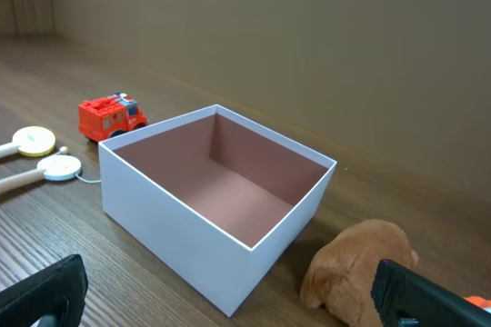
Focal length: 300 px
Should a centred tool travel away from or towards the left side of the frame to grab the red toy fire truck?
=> towards
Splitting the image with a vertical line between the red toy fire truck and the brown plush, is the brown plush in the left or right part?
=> right
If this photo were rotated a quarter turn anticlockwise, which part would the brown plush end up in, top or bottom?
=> top
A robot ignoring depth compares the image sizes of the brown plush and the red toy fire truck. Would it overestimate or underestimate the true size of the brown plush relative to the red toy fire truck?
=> overestimate
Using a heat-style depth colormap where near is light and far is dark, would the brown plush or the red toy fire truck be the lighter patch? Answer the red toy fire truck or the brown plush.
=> the brown plush
